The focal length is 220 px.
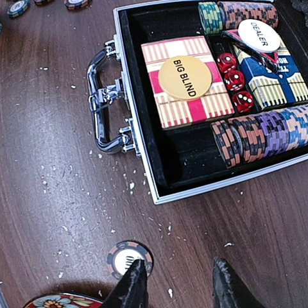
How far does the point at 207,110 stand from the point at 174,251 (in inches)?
4.92

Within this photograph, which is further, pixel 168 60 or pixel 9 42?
pixel 9 42

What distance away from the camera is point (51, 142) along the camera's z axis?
0.663 feet

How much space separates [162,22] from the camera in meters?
0.215

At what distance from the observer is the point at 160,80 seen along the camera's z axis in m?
0.182

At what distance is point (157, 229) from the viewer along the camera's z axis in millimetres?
182

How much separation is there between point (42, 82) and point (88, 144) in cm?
9.8

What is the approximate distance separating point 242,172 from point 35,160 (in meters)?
0.193

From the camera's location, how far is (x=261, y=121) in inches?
6.14

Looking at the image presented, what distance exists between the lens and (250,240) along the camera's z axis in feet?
0.579

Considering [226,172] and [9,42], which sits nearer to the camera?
[226,172]

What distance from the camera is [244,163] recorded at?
16.3 cm

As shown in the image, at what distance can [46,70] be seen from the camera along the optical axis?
8.72 inches

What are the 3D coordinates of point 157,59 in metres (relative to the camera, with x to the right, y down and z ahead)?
(0.002, -0.088, 0.190)

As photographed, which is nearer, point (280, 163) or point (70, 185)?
point (280, 163)

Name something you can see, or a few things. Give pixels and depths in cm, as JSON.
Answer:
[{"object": "red-tan card box", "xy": [183, 83], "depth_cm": 17.9}]

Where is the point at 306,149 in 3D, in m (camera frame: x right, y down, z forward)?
(0.138, -0.004, 0.163)

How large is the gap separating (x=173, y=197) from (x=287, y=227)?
0.410 feet
